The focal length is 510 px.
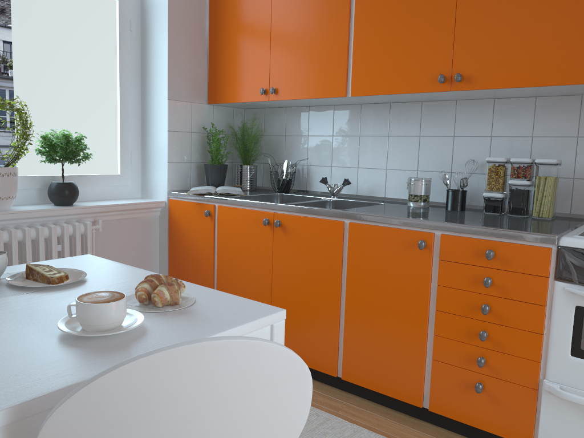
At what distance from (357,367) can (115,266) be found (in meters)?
1.29

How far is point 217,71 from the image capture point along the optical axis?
3.18m

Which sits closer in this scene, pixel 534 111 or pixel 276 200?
pixel 534 111

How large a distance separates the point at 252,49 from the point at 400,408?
2.09 m

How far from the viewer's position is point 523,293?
1.83m

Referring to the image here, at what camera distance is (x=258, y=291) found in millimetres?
2670

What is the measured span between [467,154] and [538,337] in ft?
3.51

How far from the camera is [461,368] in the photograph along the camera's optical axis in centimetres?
201

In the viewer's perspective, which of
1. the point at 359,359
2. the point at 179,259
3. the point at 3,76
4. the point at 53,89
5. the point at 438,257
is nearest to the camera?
the point at 438,257

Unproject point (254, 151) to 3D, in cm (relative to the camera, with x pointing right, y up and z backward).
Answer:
(-15, 41, -331)

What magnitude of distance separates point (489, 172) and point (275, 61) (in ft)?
4.31

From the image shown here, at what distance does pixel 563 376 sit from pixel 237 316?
133 centimetres

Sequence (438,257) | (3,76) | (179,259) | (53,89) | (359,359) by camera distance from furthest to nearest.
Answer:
(179,259) > (53,89) > (3,76) > (359,359) > (438,257)

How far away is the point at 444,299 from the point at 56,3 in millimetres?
2464

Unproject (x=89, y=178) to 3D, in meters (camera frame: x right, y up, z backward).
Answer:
(-1.09, 0.20, -2.95)

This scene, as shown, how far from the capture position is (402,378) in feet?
7.12

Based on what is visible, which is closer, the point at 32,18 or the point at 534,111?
the point at 534,111

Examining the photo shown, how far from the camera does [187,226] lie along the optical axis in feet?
9.83

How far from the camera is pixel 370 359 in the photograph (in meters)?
2.27

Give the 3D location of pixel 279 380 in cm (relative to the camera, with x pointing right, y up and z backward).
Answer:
(0, -26, -79)

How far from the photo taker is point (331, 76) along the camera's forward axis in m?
2.65

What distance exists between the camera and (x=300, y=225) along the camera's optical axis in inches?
96.8

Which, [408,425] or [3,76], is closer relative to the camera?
[408,425]
